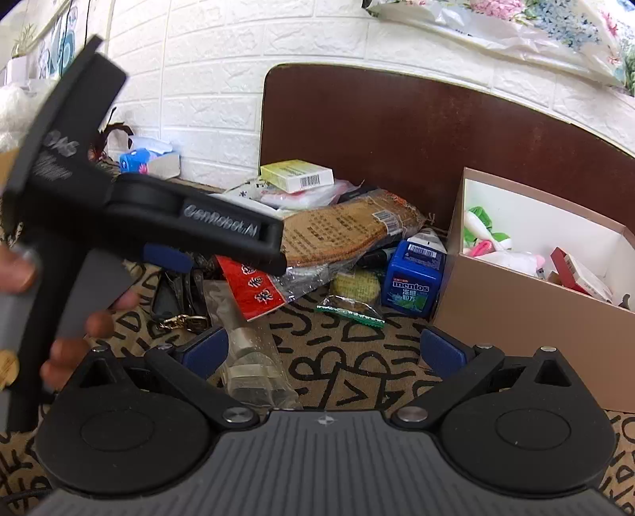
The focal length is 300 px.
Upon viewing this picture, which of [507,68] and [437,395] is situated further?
[507,68]

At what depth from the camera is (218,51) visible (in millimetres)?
444

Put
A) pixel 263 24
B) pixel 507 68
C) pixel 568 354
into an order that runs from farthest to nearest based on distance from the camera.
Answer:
pixel 263 24
pixel 507 68
pixel 568 354

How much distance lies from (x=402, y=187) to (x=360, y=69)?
0.191 metres

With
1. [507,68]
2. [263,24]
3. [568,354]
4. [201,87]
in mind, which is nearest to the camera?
[568,354]

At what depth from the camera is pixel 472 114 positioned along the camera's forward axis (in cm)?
33.7

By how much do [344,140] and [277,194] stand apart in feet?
0.463

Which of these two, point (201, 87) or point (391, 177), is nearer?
point (391, 177)

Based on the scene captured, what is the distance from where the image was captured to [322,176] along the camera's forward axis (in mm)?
371

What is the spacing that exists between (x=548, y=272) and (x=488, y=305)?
0.785 ft

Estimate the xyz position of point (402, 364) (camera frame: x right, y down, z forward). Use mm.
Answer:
(64, 90, 233)

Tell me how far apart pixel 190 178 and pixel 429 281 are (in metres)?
0.562

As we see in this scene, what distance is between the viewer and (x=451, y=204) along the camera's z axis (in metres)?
0.405

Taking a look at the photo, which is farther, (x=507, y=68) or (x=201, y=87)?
(x=201, y=87)

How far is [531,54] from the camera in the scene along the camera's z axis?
26.2cm

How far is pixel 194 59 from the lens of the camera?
468mm

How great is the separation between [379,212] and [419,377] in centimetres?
19.0

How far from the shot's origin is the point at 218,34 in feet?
1.402

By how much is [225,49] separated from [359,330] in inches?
21.34

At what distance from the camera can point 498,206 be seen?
35.3 centimetres

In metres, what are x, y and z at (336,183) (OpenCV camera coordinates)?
(0.014, -0.098, 0.389)

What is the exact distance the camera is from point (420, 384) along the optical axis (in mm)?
215

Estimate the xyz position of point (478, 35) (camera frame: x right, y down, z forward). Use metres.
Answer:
(0.210, -0.308, 0.284)
